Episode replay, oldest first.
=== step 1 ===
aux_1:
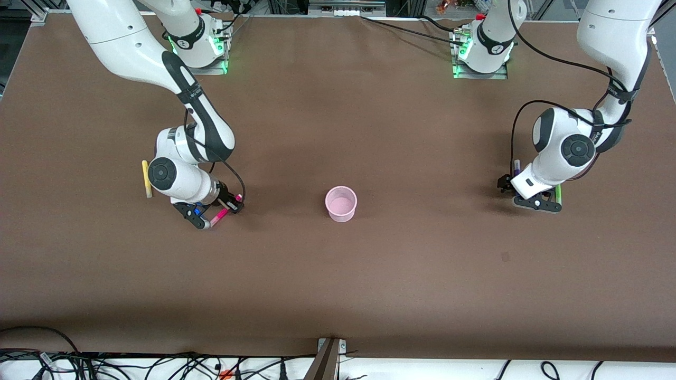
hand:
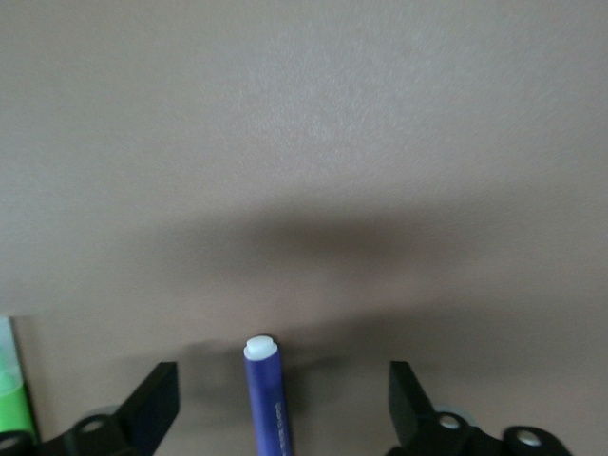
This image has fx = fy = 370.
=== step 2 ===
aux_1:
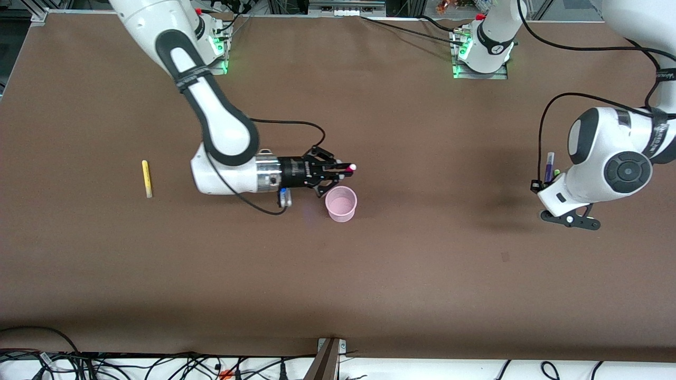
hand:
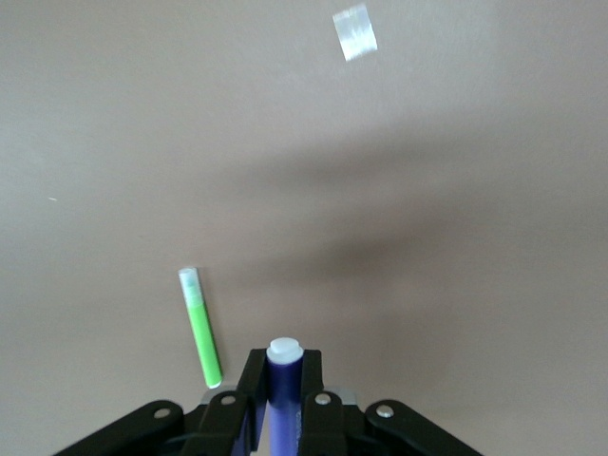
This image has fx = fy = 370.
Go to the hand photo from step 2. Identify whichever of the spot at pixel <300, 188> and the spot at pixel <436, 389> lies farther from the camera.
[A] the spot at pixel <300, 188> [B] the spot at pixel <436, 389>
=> B
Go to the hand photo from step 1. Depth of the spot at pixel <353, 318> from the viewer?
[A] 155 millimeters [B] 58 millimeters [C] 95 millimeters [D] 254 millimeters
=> A
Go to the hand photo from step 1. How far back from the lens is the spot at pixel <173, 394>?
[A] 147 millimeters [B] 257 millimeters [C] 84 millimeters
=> A
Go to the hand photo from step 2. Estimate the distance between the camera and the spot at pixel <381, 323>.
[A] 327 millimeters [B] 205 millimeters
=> A
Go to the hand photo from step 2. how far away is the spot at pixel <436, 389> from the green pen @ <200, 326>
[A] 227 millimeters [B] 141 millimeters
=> A
